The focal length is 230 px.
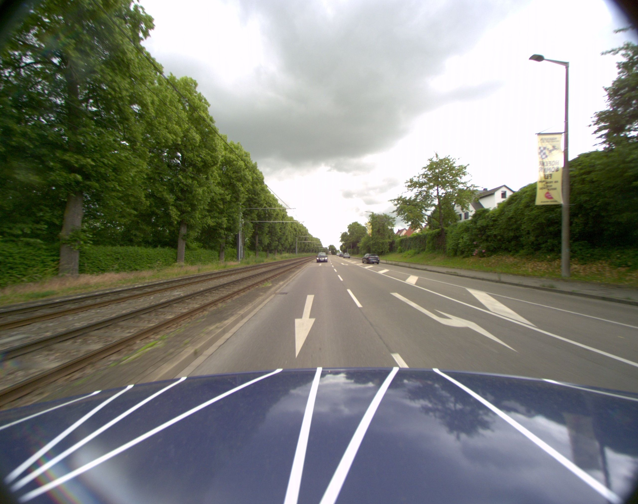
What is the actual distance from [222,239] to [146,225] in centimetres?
914

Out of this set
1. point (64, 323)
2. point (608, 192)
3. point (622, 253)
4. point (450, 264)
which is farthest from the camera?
point (450, 264)

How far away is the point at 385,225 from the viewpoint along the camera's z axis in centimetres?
4857

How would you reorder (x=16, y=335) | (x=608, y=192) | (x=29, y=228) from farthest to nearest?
(x=608, y=192), (x=29, y=228), (x=16, y=335)

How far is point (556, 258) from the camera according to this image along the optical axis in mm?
13238

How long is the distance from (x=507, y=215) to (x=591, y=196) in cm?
518

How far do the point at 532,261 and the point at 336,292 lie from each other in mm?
14368

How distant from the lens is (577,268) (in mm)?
11964

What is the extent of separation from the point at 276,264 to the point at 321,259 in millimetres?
7320

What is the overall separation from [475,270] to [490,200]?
30.7 metres

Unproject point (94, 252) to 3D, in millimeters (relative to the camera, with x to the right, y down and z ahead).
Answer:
(-12077, 62, 12187)

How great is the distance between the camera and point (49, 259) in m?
9.93

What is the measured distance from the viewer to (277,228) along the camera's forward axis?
49.7 metres

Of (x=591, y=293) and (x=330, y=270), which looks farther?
(x=330, y=270)

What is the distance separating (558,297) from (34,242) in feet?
71.2

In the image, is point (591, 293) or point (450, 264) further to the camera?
point (450, 264)

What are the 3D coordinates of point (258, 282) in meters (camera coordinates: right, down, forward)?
(-3.90, 1.95, 14.51)

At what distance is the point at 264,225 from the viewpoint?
138ft

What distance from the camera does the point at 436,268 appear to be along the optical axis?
21.3 meters

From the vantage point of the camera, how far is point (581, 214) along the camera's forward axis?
456 inches

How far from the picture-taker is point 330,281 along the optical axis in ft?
41.3

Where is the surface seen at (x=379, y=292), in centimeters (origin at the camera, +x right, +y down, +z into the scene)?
(242, 163, 908)

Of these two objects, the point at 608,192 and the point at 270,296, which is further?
the point at 608,192
